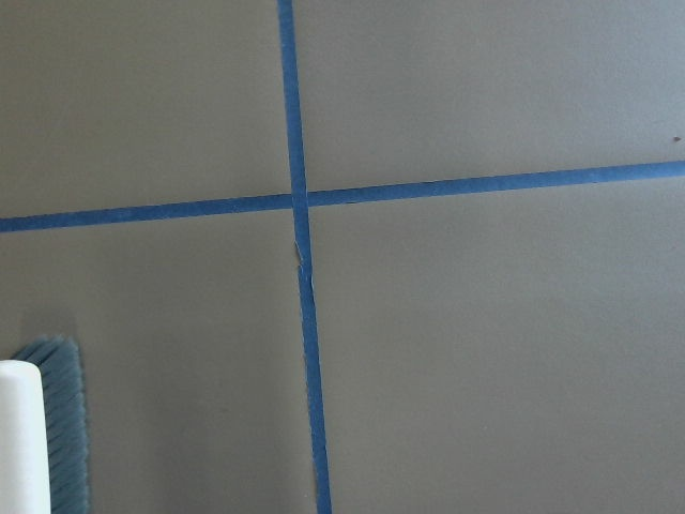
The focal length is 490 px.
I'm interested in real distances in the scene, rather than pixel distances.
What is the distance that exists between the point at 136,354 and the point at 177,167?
13.1 centimetres

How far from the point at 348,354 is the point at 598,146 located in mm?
222

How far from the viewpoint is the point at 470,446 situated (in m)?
0.34

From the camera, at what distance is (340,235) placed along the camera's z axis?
338mm

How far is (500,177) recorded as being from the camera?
13.28 inches

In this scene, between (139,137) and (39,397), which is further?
(139,137)

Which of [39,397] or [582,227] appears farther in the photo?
[582,227]

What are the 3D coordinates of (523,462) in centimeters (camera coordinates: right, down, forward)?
(12.2, 14.0, 33.5)

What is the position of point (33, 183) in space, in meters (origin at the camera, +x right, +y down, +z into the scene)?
(-0.213, -0.049, 0.339)

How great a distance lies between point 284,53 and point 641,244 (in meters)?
0.28

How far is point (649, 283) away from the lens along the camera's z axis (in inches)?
13.24

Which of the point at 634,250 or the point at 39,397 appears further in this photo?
the point at 634,250

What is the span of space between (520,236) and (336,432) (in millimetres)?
183

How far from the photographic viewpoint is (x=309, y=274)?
13.29 inches

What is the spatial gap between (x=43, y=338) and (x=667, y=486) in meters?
0.44

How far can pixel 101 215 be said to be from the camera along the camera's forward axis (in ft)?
1.11

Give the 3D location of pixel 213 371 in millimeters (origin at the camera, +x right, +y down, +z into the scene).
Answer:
(-89, 79, 337)

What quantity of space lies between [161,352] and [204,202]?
107 mm

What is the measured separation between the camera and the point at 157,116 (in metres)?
0.34

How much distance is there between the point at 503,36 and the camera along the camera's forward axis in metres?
0.34

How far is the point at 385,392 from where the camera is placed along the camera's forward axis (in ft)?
1.10
